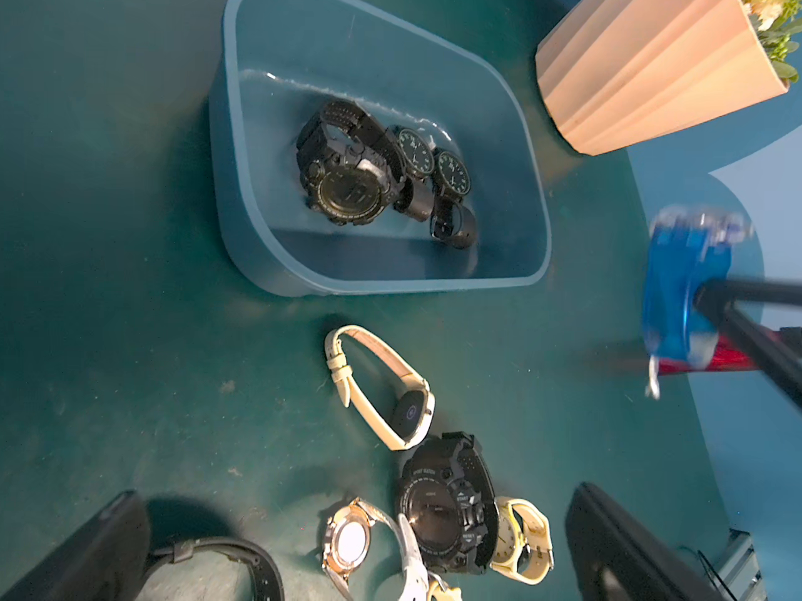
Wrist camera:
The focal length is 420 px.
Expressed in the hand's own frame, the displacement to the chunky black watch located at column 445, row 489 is forty-nine millimetres right, one hundred thirty-two millimetres down and eighty-eight millimetres forward.
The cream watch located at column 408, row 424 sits one hundred sixty-six millimetres from the gripper's fingertips.
